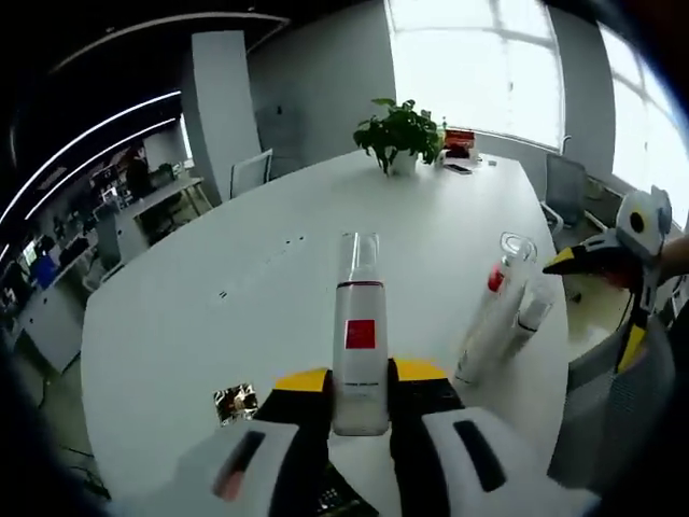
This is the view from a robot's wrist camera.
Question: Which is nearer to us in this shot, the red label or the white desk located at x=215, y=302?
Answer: red label

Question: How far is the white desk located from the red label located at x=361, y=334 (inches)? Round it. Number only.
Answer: 15

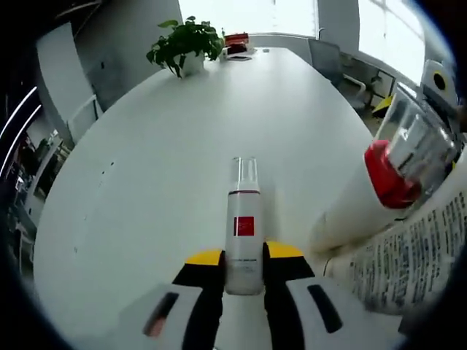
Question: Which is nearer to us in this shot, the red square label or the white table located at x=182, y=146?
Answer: red square label

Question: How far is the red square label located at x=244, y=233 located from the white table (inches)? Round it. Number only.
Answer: 9

